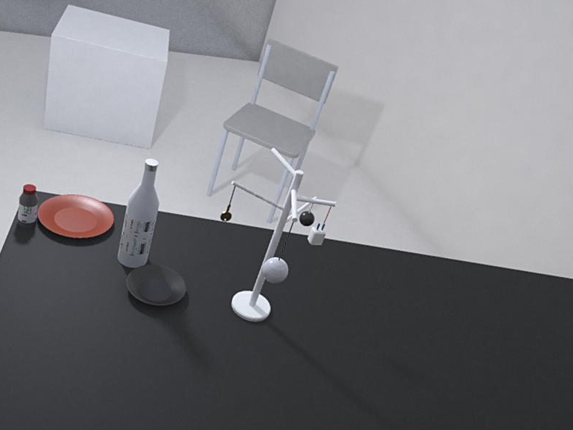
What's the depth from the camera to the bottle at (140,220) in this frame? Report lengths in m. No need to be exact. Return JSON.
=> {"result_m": 1.4}
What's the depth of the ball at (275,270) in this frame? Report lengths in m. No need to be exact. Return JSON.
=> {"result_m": 1.3}
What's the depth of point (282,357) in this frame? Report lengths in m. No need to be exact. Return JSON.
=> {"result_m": 1.4}
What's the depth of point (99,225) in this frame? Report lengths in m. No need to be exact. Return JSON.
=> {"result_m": 1.6}
